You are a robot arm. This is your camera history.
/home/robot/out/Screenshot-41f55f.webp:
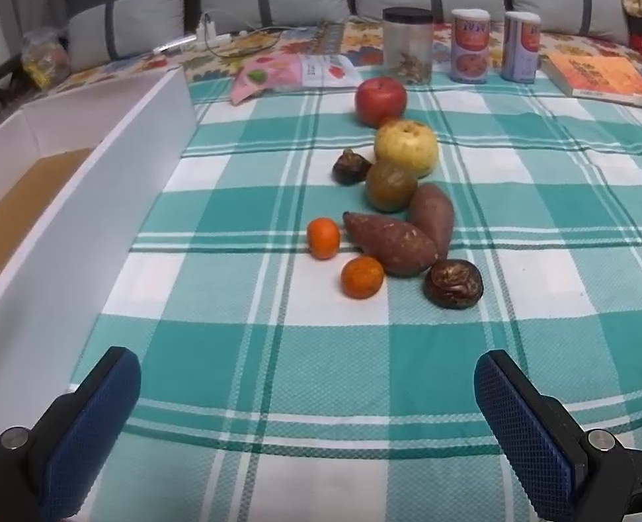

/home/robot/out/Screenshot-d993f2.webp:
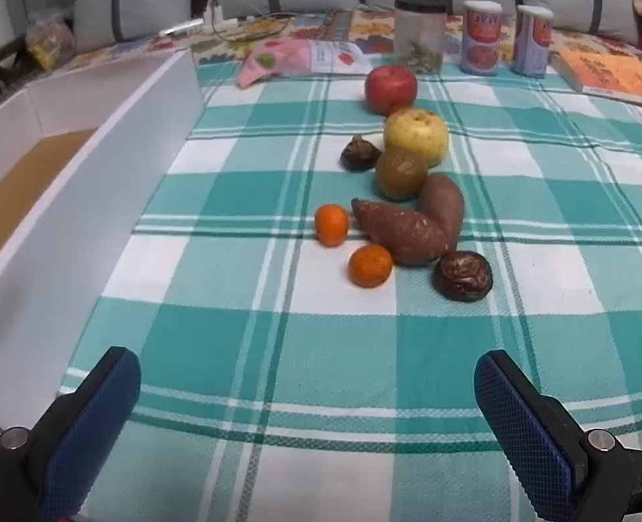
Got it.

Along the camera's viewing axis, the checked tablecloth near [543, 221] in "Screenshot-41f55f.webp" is 348 millimeters out.
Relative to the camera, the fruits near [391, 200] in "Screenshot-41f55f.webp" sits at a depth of 357 millimeters.
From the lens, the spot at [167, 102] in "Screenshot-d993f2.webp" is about 415 millimeters away.
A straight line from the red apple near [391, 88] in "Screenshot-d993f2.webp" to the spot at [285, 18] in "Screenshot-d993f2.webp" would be 968 millimeters long.
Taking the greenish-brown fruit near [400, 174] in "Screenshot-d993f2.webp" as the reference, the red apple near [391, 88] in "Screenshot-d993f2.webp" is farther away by 110 millimeters.
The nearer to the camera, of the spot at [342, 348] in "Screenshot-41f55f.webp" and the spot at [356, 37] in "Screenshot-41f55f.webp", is the spot at [342, 348] in "Screenshot-41f55f.webp".
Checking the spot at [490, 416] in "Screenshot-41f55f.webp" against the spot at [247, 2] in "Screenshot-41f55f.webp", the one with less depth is the spot at [490, 416] in "Screenshot-41f55f.webp".
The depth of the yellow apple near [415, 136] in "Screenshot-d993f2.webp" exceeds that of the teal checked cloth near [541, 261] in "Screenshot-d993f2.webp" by 68 millimeters.
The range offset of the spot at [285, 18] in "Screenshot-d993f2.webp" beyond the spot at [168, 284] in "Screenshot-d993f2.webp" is 871 millimeters.
